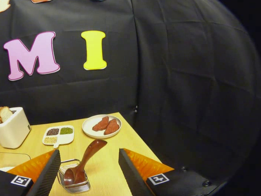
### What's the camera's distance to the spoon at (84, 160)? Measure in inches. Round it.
Roughly 9 inches

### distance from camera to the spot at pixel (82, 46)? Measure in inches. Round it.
Roughly 26 inches

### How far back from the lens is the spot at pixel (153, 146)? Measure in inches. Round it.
Roughly 38 inches

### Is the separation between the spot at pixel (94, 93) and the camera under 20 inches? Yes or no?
No

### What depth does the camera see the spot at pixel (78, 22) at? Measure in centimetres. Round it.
Roughly 60 centimetres

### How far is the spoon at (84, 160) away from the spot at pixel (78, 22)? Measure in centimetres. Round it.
Roughly 87 centimetres

